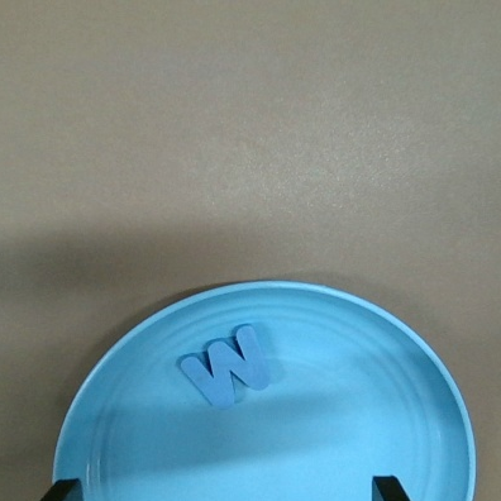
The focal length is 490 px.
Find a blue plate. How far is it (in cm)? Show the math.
Location: (225, 480)
Opposite edges: (58, 444), (472, 444)
Size in the image = 472 − 58 = 414 px
Actual size ≈ 18.9 cm
Distance from the camera = focal length × actual size / size in the image = 490 × 18.9 / 414 = 22.4 cm
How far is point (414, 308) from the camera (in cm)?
24.2
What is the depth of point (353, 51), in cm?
21.9
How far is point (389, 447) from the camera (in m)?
0.25
